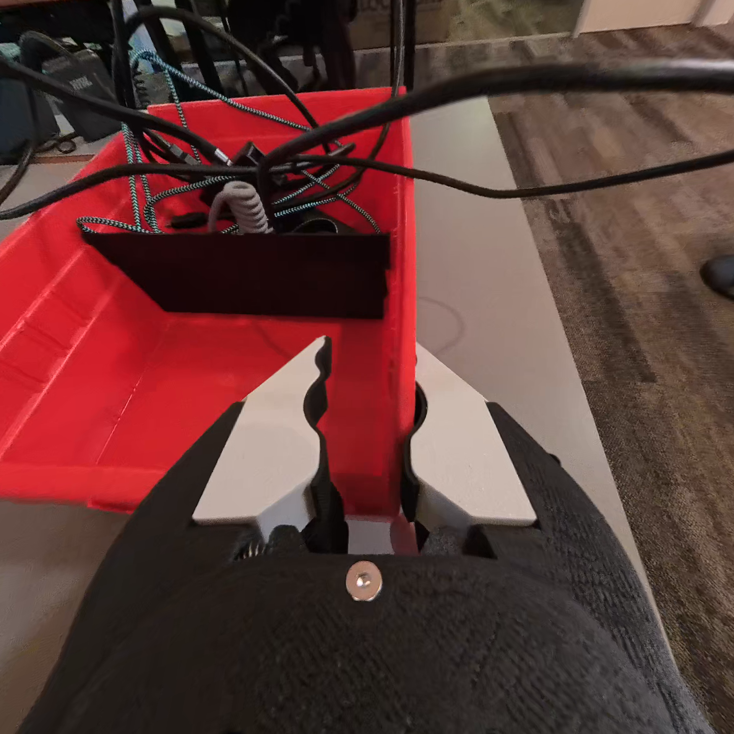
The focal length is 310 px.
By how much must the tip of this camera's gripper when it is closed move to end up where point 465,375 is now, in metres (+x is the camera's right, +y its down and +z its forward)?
(0.070, 0.020, 0.064)

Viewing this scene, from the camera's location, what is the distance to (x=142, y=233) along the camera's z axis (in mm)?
189

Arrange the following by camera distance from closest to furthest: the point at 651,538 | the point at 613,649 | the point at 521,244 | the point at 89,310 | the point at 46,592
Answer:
the point at 613,649, the point at 46,592, the point at 89,310, the point at 521,244, the point at 651,538

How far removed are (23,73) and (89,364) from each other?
5.90 inches

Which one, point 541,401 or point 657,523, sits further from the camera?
point 657,523

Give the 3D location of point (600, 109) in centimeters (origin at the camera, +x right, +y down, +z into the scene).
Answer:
(145.6, -160.7, 192.5)

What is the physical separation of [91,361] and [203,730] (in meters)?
0.232

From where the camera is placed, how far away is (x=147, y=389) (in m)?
0.225

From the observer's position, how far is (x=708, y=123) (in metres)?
1.733

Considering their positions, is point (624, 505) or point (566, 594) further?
point (624, 505)

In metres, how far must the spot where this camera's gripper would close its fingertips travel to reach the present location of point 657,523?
1.026

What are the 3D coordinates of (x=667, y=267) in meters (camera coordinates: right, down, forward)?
(1.171, -0.390, 1.201)

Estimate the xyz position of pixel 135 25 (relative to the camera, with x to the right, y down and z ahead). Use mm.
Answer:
(-143, -211, 190)

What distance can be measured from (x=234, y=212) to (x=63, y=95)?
0.103 m

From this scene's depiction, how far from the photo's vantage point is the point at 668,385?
94.8 centimetres

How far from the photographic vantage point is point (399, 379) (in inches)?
4.19

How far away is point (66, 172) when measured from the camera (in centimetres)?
43.2

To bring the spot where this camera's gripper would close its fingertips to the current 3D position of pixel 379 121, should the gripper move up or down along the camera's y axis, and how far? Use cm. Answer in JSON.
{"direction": "up", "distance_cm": 5.1}

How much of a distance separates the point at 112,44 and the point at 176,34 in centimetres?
161.3

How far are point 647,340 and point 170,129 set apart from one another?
1358mm

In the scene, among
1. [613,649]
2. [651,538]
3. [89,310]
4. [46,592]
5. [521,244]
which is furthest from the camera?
[651,538]

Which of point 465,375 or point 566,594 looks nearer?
point 566,594

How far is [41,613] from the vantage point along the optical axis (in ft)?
0.529

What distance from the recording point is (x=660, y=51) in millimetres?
2333

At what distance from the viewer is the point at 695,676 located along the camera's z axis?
622 millimetres

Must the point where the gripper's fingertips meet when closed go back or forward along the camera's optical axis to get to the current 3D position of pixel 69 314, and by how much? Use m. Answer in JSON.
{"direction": "forward", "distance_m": 0.034}

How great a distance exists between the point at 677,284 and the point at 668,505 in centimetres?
85.1
